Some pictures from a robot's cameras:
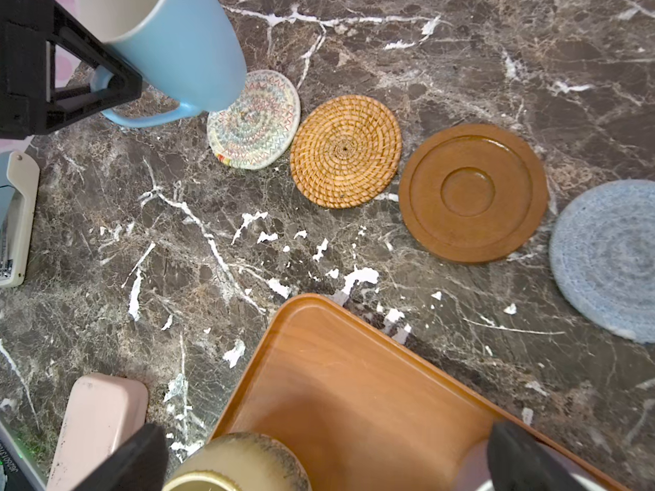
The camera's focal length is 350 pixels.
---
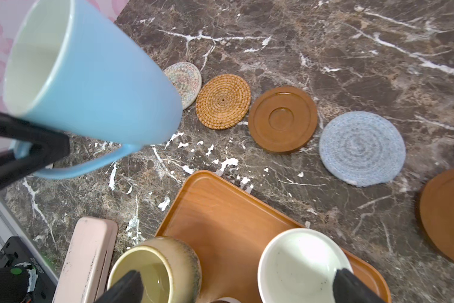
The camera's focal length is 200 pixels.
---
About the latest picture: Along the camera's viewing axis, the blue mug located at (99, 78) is 125 millimeters out.
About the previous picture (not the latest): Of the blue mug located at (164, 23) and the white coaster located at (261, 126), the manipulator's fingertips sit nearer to the blue mug.
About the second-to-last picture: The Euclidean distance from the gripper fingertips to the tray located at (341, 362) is 192 millimeters.
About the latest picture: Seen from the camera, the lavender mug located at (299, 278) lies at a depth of 260 millimeters.
